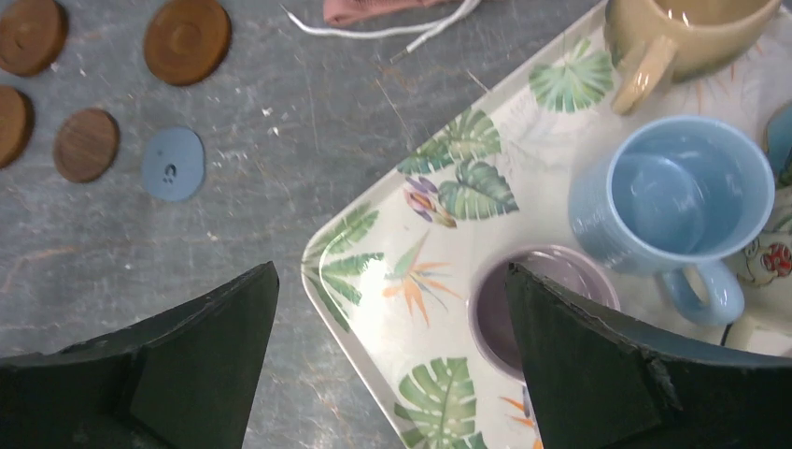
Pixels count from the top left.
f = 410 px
how far is the light blue mug at (671, 201) away from the gripper tips
(Unit: cm) Round it. Number only.
28

Which way should I jog the tool to line it up with the beige mug at (674, 39), left or right?
right

Relative to my gripper, is the brown coaster at (188, 33) on the left or the right?
left

Exercise: find the lateral displacement from the fingertips to the leaf-patterned tray at (469, 200). (Unit: cm) Round it. Number only. Use signs: + is right.
7

How far ahead of the fingertips, in the direction they point, is the beige mug at (674, 39)? (Unit: cm) Round it. Number only.
18

What's the forward offset of the brown coaster at (188, 33) from the fingertips along the tool axis? (Unit: cm) Round it. Number only.
37

how far do I still have to push forward to be even with the leaf-patterned tray at (469, 200)
(Unit: cm) Round it. Number only.
16

